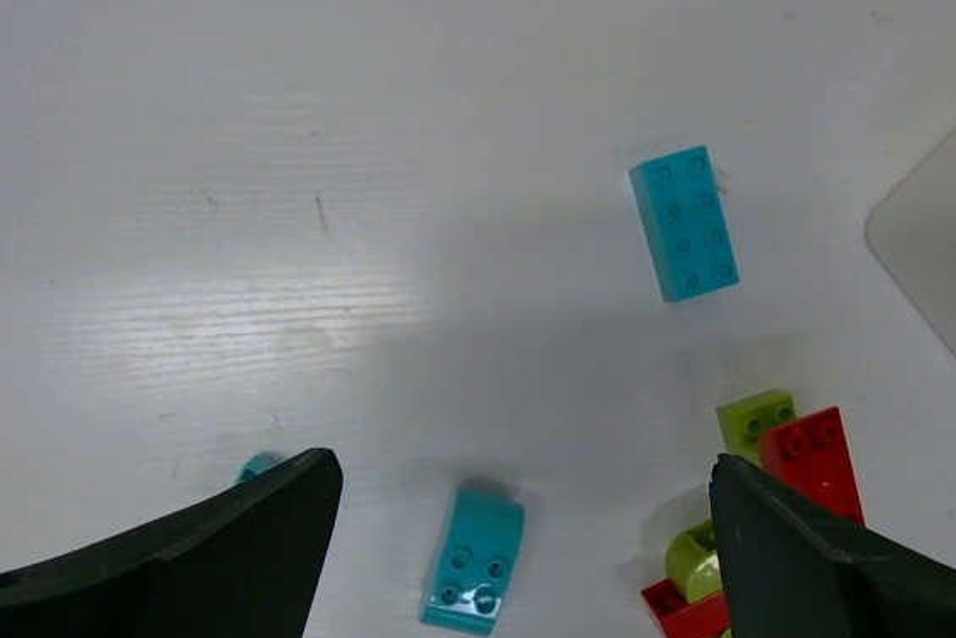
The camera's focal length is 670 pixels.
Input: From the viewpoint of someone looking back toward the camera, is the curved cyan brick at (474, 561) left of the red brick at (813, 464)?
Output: no
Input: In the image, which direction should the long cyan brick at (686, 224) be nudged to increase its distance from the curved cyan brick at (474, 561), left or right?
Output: right
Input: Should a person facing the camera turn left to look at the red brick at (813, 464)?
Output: yes
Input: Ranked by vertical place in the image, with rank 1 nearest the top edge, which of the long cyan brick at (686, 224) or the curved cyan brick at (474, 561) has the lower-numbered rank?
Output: the long cyan brick
